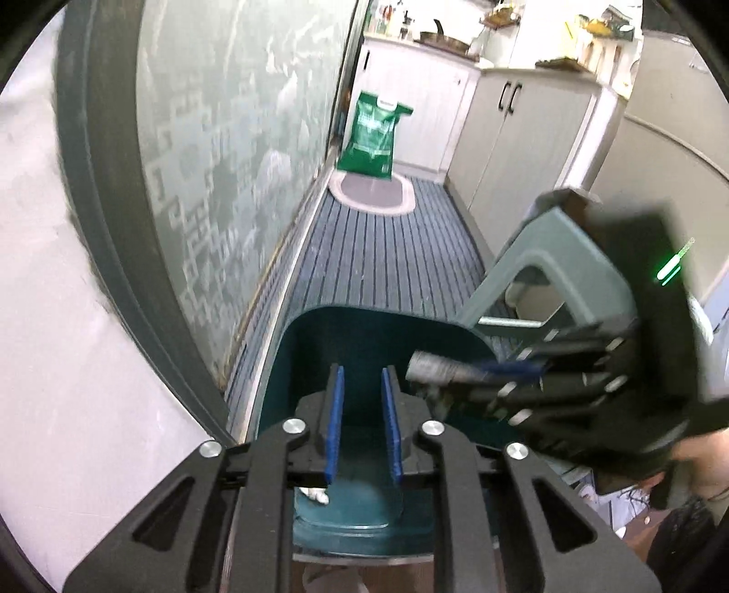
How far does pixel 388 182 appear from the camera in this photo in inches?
49.20

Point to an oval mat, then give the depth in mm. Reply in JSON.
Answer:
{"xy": [374, 192], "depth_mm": 1137}

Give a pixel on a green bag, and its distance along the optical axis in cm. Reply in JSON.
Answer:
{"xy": [374, 132], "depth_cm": 113.9}

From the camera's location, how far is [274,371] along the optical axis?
230 millimetres

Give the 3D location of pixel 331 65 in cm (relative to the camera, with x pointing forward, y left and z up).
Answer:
(54.7, 8.1, 63.2)

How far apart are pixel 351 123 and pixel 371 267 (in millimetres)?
857

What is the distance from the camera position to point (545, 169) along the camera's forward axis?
0.57 metres

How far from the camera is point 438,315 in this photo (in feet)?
2.35

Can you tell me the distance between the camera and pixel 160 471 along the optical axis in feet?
0.38

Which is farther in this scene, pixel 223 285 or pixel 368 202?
pixel 368 202

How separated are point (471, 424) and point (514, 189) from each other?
2.480ft

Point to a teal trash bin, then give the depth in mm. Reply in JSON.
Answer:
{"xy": [319, 361], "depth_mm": 328}

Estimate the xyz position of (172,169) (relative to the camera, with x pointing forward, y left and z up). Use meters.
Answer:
(0.151, 0.137, 0.096)

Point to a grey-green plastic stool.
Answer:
[538,274]

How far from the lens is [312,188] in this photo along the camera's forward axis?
2.618 ft

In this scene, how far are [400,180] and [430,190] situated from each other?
16.6 cm

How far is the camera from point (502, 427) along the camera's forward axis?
22.3 cm

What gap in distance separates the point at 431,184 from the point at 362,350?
4.337 ft

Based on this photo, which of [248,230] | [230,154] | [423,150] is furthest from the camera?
[423,150]

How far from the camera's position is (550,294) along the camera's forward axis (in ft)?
2.07

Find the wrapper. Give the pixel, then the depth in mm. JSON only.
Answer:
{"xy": [438, 367], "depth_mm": 187}

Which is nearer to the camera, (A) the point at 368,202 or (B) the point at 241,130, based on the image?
(B) the point at 241,130
